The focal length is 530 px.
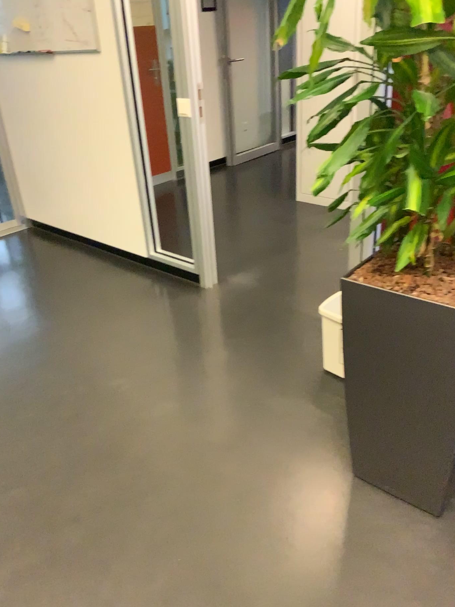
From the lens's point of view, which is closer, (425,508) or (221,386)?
(425,508)

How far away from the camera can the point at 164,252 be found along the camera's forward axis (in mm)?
3387

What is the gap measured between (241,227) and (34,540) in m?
2.82

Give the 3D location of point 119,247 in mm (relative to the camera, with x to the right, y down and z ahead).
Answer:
(-719, -374, 3517)

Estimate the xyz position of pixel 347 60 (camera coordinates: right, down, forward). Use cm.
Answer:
(32, -65, 141)

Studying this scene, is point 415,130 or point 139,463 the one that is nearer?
point 415,130

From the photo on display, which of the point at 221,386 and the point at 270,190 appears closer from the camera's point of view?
the point at 221,386

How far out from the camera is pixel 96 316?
2.92 m

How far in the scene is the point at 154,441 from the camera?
2023 mm

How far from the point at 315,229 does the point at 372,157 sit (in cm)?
267

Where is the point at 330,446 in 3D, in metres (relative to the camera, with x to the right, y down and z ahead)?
(0.37, 0.52, 1.93)

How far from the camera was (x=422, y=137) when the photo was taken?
129 centimetres

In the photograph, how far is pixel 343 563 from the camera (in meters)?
1.52

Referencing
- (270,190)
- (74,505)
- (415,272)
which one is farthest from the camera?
(270,190)

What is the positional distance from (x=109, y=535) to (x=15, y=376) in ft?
3.57

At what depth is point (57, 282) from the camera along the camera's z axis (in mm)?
3372

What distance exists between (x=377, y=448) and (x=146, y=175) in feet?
7.41

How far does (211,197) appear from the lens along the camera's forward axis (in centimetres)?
448

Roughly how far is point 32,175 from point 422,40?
11.6ft

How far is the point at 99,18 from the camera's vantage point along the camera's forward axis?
2867mm

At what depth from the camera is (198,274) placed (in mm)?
3144

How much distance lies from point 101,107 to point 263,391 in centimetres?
201

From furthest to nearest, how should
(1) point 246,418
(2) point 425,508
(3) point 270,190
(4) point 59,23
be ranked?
(3) point 270,190 > (4) point 59,23 > (1) point 246,418 > (2) point 425,508
